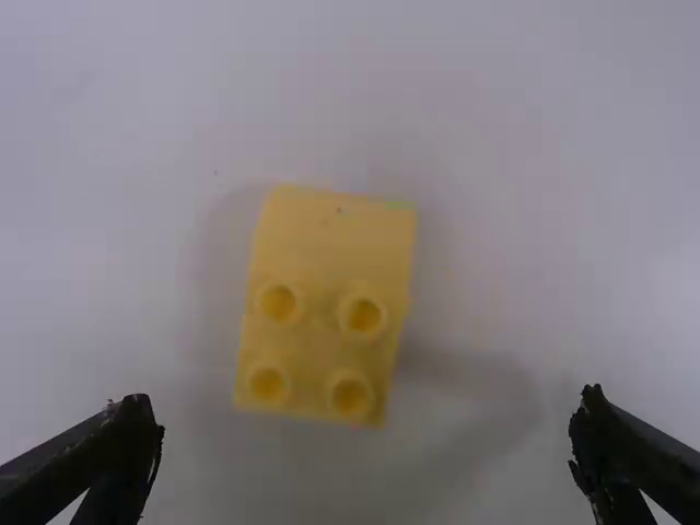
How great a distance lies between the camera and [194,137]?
0.10 metres

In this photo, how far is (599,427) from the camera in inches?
3.30

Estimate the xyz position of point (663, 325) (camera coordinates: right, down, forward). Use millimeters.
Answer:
(77, 15, 107)

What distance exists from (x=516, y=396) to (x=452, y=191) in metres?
0.06

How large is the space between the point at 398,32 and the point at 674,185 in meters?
0.08

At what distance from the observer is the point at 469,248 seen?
106mm

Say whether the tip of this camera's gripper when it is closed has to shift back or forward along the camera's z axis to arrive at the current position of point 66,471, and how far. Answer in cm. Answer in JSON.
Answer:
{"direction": "back", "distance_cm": 2.8}

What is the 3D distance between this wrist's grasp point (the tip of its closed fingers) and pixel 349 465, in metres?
0.03

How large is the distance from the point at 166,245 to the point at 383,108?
0.209 feet

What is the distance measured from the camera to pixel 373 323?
90 mm

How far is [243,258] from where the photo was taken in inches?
4.21

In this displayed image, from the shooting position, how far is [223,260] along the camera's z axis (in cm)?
10.7

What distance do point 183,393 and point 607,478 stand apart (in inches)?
3.89

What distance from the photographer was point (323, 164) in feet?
0.34

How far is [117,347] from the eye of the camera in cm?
11.0

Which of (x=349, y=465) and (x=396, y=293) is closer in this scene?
(x=396, y=293)

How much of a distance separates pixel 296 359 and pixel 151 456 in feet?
0.13

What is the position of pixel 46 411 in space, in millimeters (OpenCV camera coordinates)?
(-83, 38, 112)

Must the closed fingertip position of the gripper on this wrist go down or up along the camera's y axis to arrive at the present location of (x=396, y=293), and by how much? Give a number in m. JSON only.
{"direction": "up", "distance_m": 0.029}

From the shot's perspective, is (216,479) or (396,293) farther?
(216,479)

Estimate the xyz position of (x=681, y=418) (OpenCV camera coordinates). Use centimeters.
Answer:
(8.3, 3.9, 10.9)

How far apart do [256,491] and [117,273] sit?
6.8 cm

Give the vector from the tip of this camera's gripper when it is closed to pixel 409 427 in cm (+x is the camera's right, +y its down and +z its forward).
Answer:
(1.3, 0.7, 1.6)

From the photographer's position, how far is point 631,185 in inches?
4.11

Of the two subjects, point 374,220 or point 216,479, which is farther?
point 216,479
